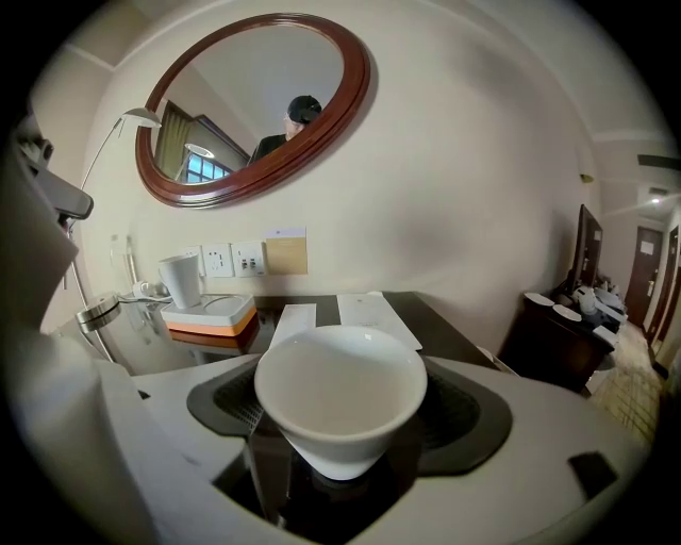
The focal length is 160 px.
1. depth from camera for the spot at pixel (454, 165)
about 35.4 centimeters
2. From where the camera is, is the spot at pixel (356, 180) the more distant one compared to the spot at pixel (354, 330)?
yes
3. how far away is the spot at pixel (235, 181) from the camera in this shot
about 30.0 centimeters
4. quick check: the spot at pixel (265, 229) or the spot at pixel (359, 330) closer to cam?
the spot at pixel (359, 330)
5. Camera-to-spot at pixel (450, 267) range?
about 44.0 centimeters
